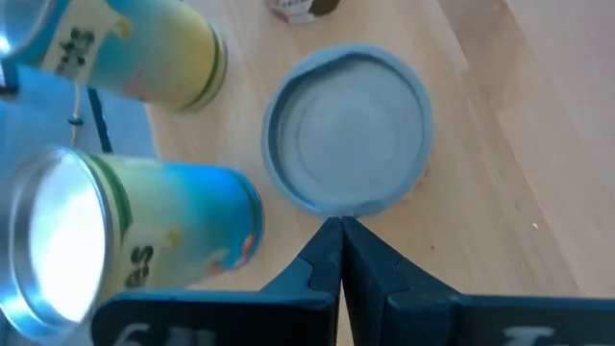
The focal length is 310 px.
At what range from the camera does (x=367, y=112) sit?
0.382ft

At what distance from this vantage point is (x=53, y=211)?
0.387 feet

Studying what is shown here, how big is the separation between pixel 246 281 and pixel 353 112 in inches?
5.07

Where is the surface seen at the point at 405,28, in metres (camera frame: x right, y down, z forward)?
(0.051, -0.079, 0.164)

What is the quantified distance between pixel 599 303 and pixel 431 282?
2.9 cm

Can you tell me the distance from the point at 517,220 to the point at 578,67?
0.447 ft

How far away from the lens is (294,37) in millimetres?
189

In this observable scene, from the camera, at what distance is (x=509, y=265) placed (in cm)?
26.7

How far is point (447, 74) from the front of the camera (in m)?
0.294

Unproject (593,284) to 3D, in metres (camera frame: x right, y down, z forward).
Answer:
(0.225, 0.086, 0.245)

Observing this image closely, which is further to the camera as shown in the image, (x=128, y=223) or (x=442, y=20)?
(x=442, y=20)

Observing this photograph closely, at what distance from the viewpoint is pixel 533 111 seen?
26.6cm

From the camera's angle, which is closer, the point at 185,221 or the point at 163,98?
the point at 185,221

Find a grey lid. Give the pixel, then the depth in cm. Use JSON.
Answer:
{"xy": [348, 130], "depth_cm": 12.0}

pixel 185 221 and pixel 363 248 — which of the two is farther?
pixel 185 221

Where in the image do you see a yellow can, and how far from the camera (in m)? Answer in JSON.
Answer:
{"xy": [135, 48], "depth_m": 0.151}

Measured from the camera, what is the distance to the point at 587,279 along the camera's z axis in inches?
9.71

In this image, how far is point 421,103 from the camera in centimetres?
10.7

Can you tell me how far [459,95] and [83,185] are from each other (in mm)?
295

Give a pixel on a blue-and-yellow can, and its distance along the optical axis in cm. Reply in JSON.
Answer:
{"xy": [126, 241], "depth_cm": 10.5}
